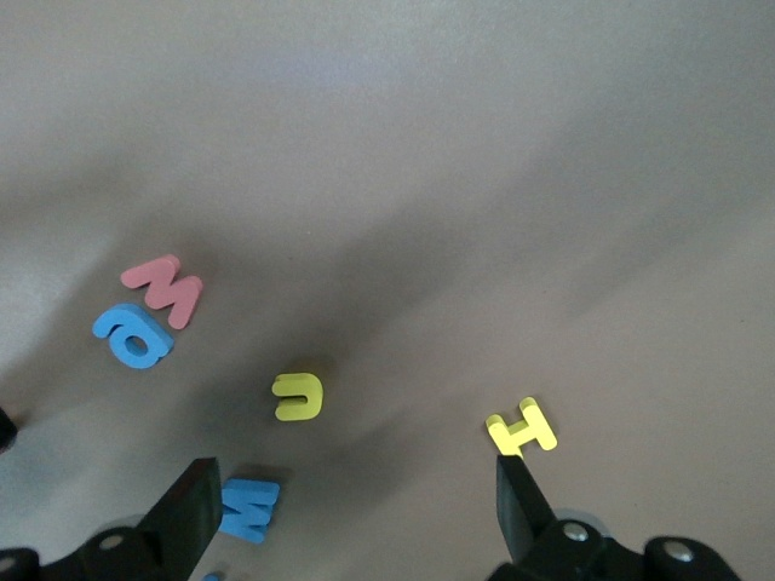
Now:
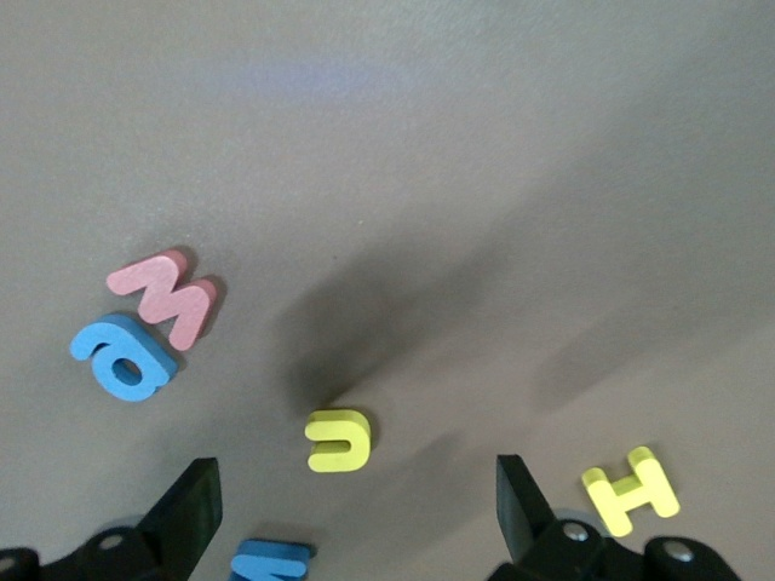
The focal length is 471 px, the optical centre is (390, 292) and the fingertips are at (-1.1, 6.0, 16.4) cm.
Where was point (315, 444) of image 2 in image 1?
[280, 399]
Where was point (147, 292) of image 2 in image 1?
[151, 285]
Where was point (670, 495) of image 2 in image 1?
[549, 433]
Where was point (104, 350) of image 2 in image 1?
[119, 330]
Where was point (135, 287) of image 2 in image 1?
[142, 282]
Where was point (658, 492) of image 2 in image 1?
[540, 430]
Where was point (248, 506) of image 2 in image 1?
[231, 450]
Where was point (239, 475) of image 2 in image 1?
[222, 424]
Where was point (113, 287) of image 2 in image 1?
[125, 282]
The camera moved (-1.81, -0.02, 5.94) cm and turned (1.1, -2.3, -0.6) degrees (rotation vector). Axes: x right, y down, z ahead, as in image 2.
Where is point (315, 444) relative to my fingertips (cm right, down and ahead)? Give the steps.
Match in image 1: (280, 399)
Lens distortion: small
Corrected for the turn = (280, 399) rotated by (-1.1, 2.3, 0.6) degrees = (298, 407)
Parallax in y = 407 - 444 = -37 px
Pixels from centre = 407 - 292 = 115 px
Depth = (focal length * move down - pixels from centre * move ahead) / parallax = (471 * (-0.02) - 115 * 5.94) / (-37) = (-9.42 - 683.1) / (-37) = -692.52 / (-37) = 18.7 cm
Right of the camera = (x - centre x) * depth / focal length = (315 - 390) * 18.7 / 471 = -3.0 cm
Down from the camera = (y - centre y) * depth / focal length = (444 - 292) * 18.7 / 471 = 6.0 cm
Offset = (right, down, depth) - fingertips = (-3.0, 6.0, 18.7) - (-1.1, 6.0, 16.4) = (-1.9, 0.0, 2.3) cm
If I closed now, would that point be between the fingertips? no
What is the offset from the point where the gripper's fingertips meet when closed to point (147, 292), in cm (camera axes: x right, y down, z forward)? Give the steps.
Match in image 1: (151, 285)
Lens distortion: small
Corrected for the turn = (151, 285) rotated by (-1.1, 2.3, 0.6) degrees = (174, 292)
Parallax in x = 174 - 147 = 27 px
Pixels from centre = 174 - 390 = -216 px
Depth = (focal length * move right - pixels from centre * move ahead) / parallax = (471 * (-1.81) - (-216) * 5.94) / 27 = (-852.51 - (-1283.04)) / 27 = 430.53 / 27 = 15.9 cm
Right of the camera = (x - centre x) * depth / focal length = (147 - 390) * 15.9 / 471 = -8.2 cm
Down from the camera = (y - centre y) * depth / focal length = (292 - 292) * 15.9 / 471 = 0.0 cm
Offset = (right, down, depth) - fingertips = (-8.2, 0.0, 15.9) - (-1.1, 6.0, 16.4) = (-7.1, -6.0, -0.5) cm
If I closed now, would that point be between the fingertips? no
